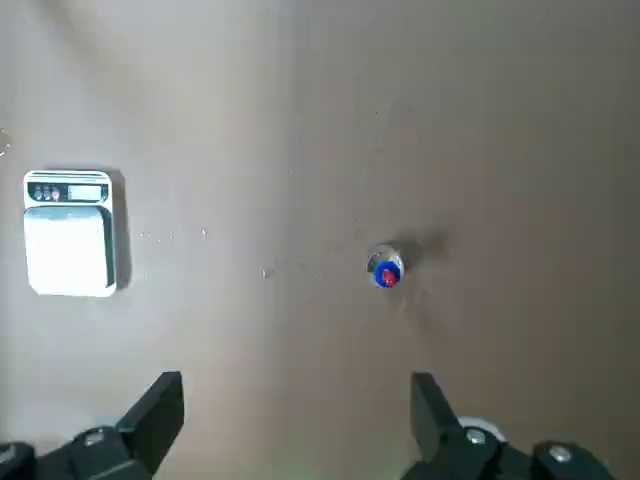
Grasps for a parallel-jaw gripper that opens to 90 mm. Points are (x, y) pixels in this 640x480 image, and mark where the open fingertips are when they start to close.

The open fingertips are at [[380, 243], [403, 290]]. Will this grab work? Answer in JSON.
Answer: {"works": true}

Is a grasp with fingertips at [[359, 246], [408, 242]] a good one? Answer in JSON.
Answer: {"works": false, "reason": "misses"}

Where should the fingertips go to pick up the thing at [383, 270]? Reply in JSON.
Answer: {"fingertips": [[365, 278], [406, 261]]}

